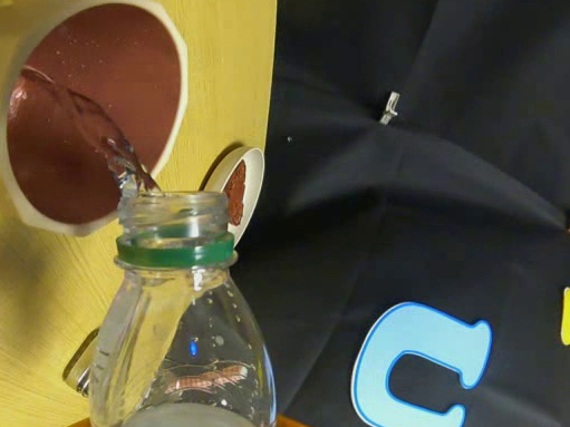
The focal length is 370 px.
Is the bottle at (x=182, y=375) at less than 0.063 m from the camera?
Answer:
no
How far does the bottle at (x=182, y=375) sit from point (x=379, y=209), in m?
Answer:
About 0.858 m apart.
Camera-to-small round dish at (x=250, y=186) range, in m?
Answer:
Roughly 0.686 m from the viewpoint.
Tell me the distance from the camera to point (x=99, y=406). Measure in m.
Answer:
0.085 m or so.
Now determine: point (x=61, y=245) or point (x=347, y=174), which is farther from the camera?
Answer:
It's point (x=347, y=174).
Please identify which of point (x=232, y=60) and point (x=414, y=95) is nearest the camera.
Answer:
Point (x=232, y=60) is the nearer one.
